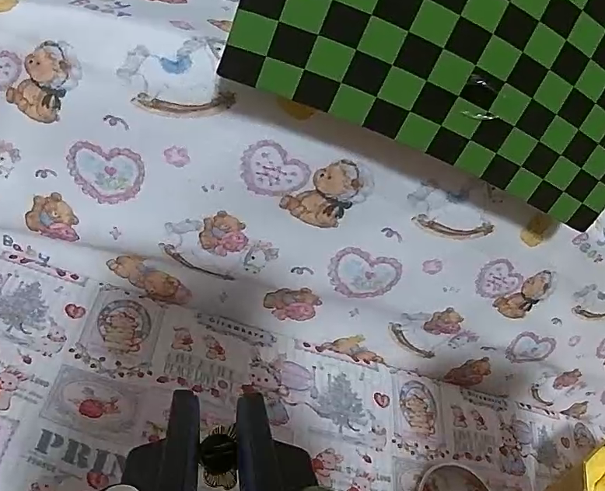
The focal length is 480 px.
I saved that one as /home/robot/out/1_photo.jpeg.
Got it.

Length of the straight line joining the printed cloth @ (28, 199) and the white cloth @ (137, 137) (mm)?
70 mm
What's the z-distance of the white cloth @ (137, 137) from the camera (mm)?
187 mm
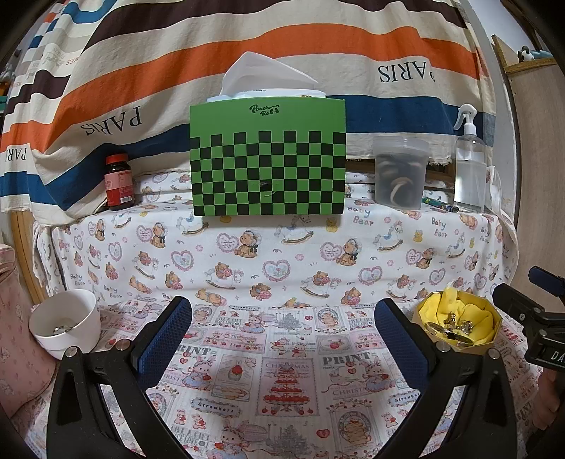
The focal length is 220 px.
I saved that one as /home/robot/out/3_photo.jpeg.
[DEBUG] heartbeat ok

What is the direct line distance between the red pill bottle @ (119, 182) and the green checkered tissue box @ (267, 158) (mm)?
282 mm
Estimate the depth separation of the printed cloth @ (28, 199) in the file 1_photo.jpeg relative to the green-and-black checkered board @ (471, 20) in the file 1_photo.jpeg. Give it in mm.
67 mm
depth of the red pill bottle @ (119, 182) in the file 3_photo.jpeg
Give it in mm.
295 mm
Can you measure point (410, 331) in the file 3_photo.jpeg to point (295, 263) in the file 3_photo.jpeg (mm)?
212 mm
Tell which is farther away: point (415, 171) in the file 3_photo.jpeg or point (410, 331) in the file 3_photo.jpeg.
Point (415, 171) in the file 3_photo.jpeg
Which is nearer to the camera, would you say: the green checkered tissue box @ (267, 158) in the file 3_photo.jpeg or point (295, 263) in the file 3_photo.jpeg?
The green checkered tissue box @ (267, 158) in the file 3_photo.jpeg
